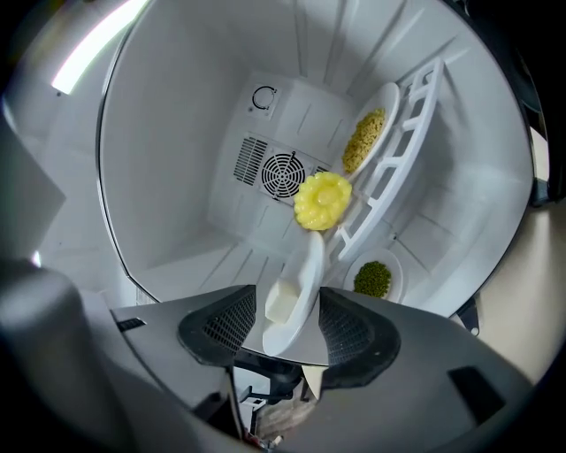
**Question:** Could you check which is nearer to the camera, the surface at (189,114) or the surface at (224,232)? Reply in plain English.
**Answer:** I'd say the surface at (189,114).

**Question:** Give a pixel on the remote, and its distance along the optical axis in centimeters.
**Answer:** I can't answer that: there isn't a remote in the photo.

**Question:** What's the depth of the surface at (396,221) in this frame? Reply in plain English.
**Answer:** Maybe 22.1 cm.

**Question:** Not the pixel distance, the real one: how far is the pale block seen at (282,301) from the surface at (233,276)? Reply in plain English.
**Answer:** About 13.3 cm.

